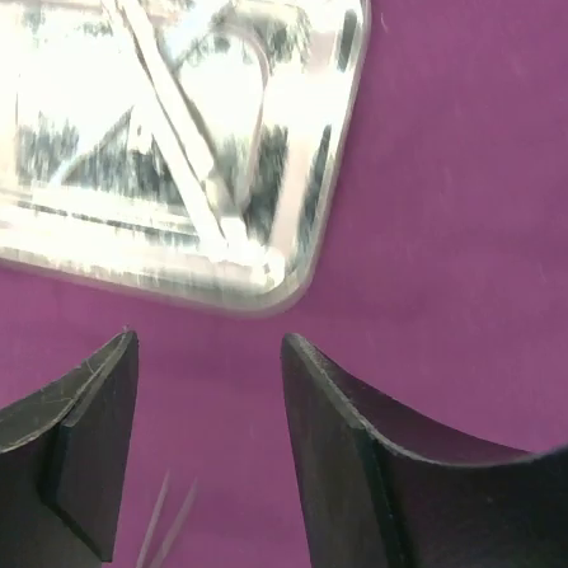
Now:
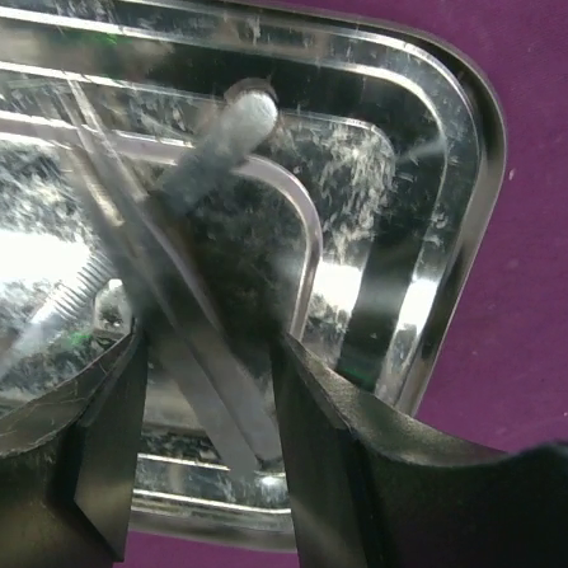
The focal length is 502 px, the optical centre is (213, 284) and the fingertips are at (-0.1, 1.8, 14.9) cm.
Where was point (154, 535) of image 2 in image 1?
[164, 304]
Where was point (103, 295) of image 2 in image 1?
[134, 117]
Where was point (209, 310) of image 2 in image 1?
[198, 128]
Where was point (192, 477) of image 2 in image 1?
[187, 261]
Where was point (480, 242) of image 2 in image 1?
[365, 68]
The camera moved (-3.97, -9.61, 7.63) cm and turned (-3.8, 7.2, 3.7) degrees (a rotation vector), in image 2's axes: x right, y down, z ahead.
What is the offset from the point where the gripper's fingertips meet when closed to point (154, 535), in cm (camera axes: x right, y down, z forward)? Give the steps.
In image 1: (164, 304)
Lens distortion: small
Without the rotation = (164, 304) rotated by (3.8, -7.2, -3.7) degrees = (100, 276)
Parallax in y = 276 - 535 = -259 px
Pixels from centre = 276 - 284 = -8 px
Depth = (focal length * move down - pixels from centre * move ahead) / parallax = (502 * (-9.61) - (-8) * 7.63) / (-259) = (-4824.22 - (-61.04)) / (-259) = -4763.18 / (-259) = 18.4 cm
Right of the camera = (x - centre x) * depth / focal length = (154 - 213) * 18.4 / 502 = -2.2 cm
Down from the camera = (y - centre y) * depth / focal length = (535 - 284) * 18.4 / 502 = 9.2 cm
Offset = (right, down, depth) - fingertips = (-2.2, 9.2, 18.4) - (-0.1, 1.8, 14.9) = (-2.1, 7.4, 3.5) cm
Is that point where the fingertips would close? no
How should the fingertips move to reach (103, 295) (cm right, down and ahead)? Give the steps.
In image 1: (134, 117)
Lens distortion: small
Without the rotation = (134, 117) rotated by (3.8, -7.2, -3.7) degrees = (52, 81)
Parallax in y = 81 - 295 = -214 px
Pixels from centre = 81 - 284 = -203 px
Depth = (focal length * move down - pixels from centre * move ahead) / parallax = (502 * (-9.61) - (-203) * 7.63) / (-214) = (-4824.22 - (-1548.89)) / (-214) = -3275.33 / (-214) = 15.3 cm
Right of the camera = (x - centre x) * depth / focal length = (103 - 213) * 15.3 / 502 = -3.4 cm
Down from the camera = (y - centre y) * depth / focal length = (295 - 284) * 15.3 / 502 = 0.3 cm
Offset = (right, down, depth) - fingertips = (-3.4, 0.3, 15.3) - (-0.1, 1.8, 14.9) = (-3.3, -1.5, 0.4) cm
Is that point where the fingertips would close? maybe
